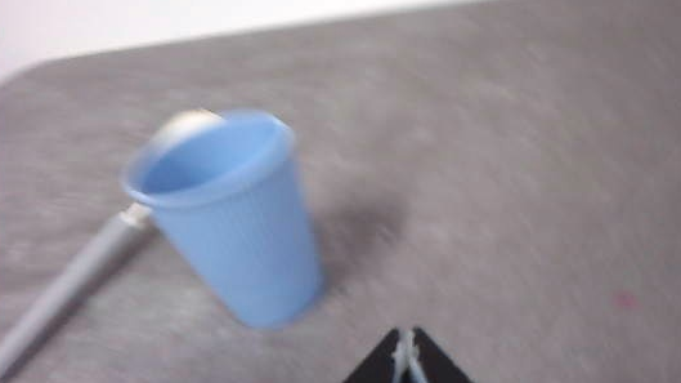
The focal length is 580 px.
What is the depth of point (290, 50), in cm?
70.3
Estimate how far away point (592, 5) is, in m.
0.59
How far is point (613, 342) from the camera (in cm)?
27.4
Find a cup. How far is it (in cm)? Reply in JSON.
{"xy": [220, 188], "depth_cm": 25.4}
